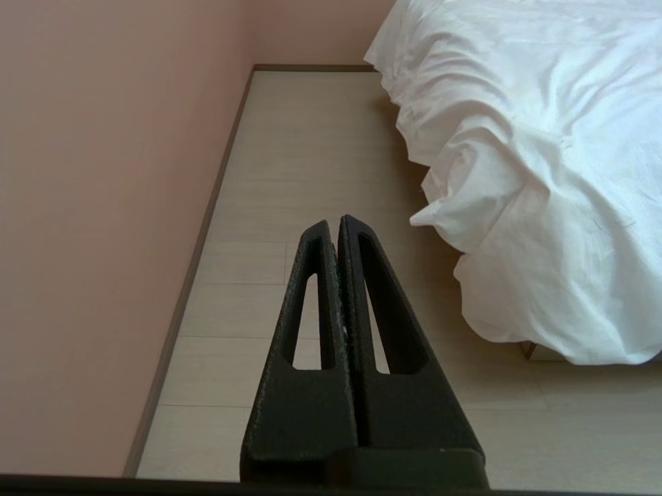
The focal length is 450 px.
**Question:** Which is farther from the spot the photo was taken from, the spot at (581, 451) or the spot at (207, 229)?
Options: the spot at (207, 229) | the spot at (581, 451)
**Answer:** the spot at (207, 229)

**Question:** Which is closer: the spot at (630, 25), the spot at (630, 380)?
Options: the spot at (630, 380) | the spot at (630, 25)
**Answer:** the spot at (630, 380)

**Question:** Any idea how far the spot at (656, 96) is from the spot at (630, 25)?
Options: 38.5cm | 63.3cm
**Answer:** 63.3cm

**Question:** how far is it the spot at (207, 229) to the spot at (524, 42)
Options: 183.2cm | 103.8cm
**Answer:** 103.8cm

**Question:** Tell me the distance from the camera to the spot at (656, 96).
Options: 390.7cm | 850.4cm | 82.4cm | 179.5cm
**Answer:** 82.4cm

